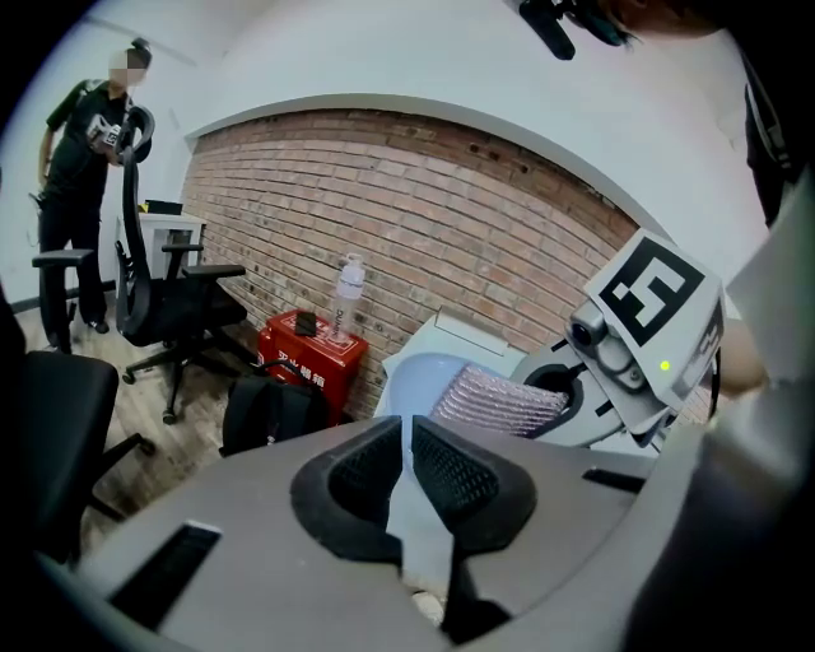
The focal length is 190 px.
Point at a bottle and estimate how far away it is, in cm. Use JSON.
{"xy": [352, 276], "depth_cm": 59.4}
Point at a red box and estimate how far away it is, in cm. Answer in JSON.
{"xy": [329, 363], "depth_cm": 60.9}
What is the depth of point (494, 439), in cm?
6.8
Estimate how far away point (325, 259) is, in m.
0.753
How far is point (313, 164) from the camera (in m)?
0.670
